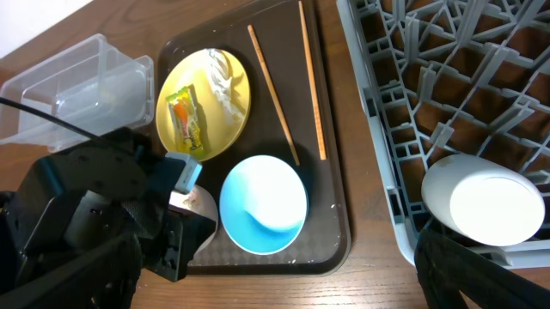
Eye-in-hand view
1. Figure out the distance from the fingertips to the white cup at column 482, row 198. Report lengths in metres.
around 0.186 m
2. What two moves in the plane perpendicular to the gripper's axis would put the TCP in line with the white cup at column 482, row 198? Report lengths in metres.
right 0.152 m, then down 0.043 m
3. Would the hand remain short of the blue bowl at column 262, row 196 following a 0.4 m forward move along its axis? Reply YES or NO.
NO
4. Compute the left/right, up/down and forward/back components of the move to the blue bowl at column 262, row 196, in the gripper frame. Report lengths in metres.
left 0.015 m, then down 0.143 m, then forward 0.253 m
